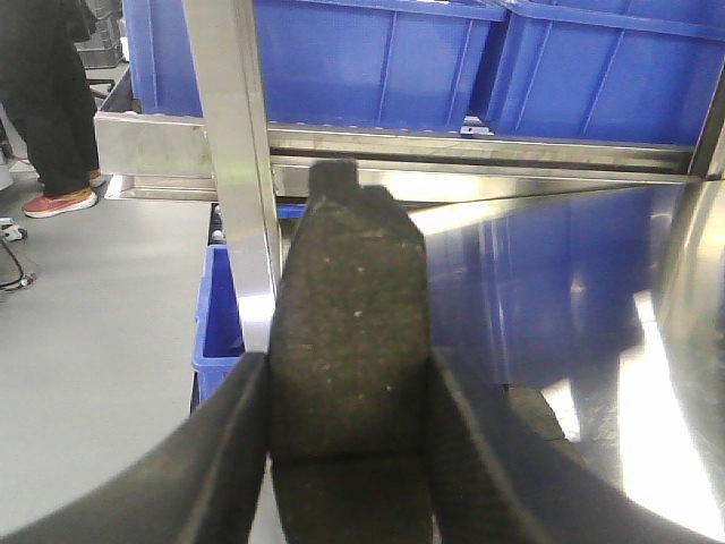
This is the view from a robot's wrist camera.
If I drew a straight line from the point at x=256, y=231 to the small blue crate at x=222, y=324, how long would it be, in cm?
About 45.6 centimetres

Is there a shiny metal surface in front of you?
Yes, there is.

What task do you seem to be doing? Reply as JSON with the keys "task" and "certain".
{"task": "possibly handling items at a metal workstation with blue containers", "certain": false}

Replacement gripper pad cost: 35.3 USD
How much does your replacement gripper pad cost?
35.3 USD

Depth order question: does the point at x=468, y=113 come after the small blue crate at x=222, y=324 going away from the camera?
No

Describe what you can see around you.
A dark, blurry object is close to the camera, in front of a shiny metal surface and a metal frame. Blue plastic containers sit on a ledge at the back, with another blue container lower down beside an upright post. On the left is a grey floor, where someone in dark trousers and reddish shoes is partly visible.

